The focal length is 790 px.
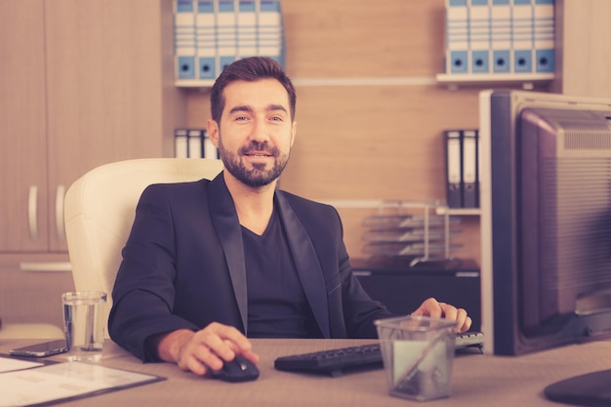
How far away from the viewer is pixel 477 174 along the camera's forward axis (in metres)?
3.21

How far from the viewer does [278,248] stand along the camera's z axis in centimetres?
185

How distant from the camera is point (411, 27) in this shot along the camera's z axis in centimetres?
347

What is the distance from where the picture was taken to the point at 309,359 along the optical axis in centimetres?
116

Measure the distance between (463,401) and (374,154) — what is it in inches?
99.3

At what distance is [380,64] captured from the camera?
349 cm

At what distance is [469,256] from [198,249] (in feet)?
6.39

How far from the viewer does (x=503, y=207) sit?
3.28 ft

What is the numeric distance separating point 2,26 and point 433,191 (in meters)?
1.94

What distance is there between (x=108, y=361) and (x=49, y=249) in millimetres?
2088

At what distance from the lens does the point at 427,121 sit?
11.4 ft

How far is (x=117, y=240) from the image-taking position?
1722 mm

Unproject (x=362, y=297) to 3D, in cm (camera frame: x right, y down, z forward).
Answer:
(14, 23, 191)

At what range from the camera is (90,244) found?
166 cm

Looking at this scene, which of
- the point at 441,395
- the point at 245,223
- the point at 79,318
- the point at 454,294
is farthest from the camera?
the point at 454,294

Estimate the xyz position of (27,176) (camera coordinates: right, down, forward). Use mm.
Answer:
(-1142, -112, 3242)

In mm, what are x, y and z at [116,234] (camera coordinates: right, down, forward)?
(-413, 68, 1726)

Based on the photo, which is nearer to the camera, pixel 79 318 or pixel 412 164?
pixel 79 318

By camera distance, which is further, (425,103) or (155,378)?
(425,103)

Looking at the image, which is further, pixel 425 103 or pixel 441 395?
pixel 425 103

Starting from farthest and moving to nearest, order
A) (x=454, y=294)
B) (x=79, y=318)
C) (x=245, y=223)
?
(x=454, y=294), (x=245, y=223), (x=79, y=318)

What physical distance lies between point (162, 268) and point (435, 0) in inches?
88.6

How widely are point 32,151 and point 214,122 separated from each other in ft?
5.01
